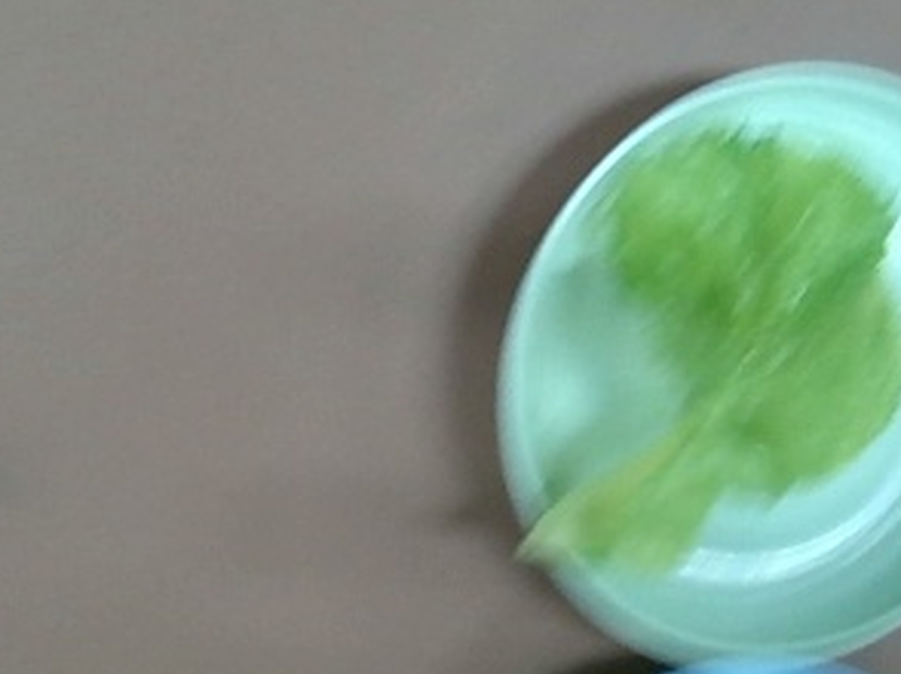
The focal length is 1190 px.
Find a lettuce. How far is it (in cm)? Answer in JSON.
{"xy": [740, 240], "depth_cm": 38.6}
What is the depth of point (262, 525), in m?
0.38
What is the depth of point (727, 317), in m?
0.39
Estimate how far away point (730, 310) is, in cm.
39.1
